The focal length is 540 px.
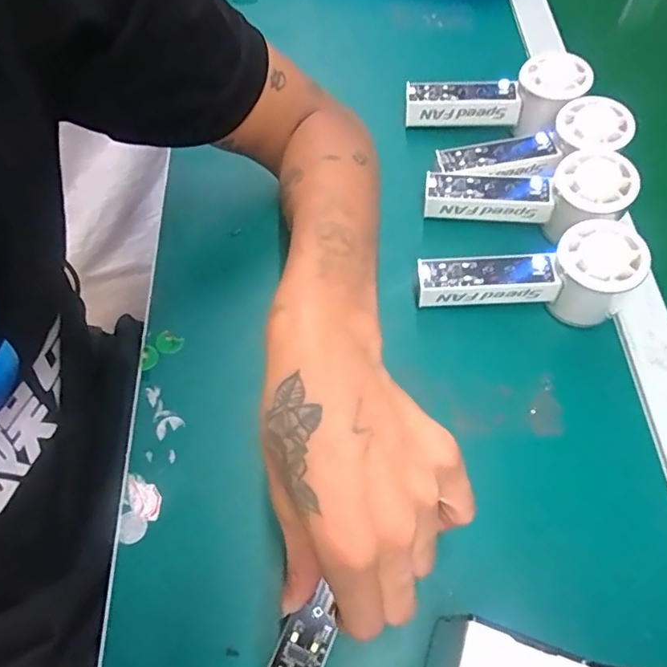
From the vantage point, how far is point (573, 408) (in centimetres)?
36.8

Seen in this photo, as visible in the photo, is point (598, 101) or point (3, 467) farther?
point (598, 101)

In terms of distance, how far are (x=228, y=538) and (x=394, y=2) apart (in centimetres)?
58.3

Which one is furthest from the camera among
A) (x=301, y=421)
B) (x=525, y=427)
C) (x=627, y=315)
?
(x=627, y=315)

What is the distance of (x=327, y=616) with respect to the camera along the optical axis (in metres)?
0.274

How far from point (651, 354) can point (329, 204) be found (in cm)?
26.2

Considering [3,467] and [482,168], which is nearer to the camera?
[3,467]

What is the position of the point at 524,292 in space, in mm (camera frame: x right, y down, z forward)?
(136, -29, 381)

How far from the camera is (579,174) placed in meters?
0.391

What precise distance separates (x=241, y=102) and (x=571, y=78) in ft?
0.931

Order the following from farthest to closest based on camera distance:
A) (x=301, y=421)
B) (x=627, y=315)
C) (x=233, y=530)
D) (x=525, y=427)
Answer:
(x=627, y=315), (x=525, y=427), (x=233, y=530), (x=301, y=421)

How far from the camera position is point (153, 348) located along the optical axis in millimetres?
380

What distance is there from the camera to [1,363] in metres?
0.300

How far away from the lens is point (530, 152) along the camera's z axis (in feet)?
1.404

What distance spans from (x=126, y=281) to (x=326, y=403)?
652 mm

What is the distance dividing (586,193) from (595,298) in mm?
78

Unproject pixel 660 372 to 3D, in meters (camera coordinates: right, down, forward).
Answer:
(0.235, 0.028, 0.386)

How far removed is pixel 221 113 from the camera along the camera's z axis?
35.2 centimetres

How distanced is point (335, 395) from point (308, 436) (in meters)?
0.021

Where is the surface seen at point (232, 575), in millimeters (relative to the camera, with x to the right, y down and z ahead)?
(-59, 142, 315)

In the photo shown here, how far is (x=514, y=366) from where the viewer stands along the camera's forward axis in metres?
0.386

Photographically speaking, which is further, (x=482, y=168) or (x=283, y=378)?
(x=482, y=168)

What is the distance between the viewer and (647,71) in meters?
0.678
